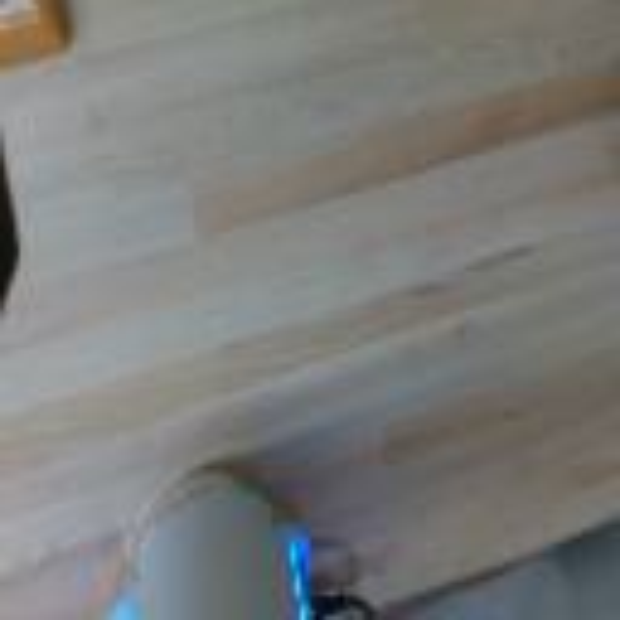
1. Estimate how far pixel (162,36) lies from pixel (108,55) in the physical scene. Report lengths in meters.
0.036 m
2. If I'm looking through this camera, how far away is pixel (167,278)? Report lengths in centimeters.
45.5 cm
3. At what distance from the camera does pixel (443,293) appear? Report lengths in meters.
0.529 m
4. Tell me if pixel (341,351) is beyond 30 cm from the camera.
Yes
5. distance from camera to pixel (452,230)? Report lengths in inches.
20.0 in
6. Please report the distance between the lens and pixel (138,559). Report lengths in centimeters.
50.5 cm
